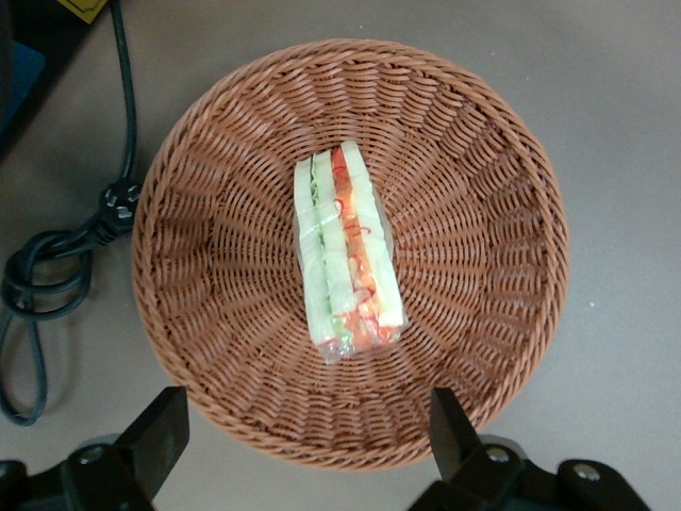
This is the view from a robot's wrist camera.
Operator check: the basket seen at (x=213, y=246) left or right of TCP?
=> I'd say left.
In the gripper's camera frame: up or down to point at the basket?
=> Up, in the image.
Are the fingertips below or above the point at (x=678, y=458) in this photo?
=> The fingertips appear above the point at (x=678, y=458) in the photo.
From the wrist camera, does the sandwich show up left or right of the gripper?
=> Going by the photo, right.
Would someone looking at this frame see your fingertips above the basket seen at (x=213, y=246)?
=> No.
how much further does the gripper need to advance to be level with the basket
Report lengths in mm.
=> 167 mm in the pointing direction.
